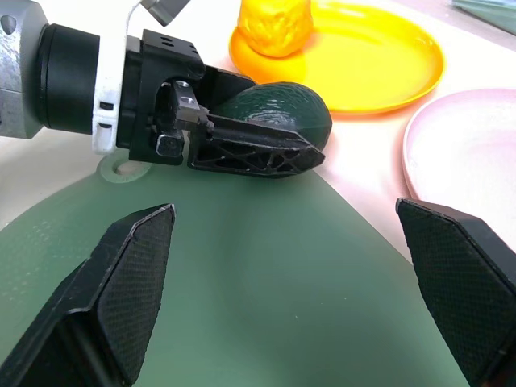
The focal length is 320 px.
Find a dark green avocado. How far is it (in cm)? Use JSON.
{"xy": [287, 105], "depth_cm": 18.6}
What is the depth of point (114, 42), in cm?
13.3
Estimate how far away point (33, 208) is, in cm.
20.0
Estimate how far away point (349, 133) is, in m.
0.248
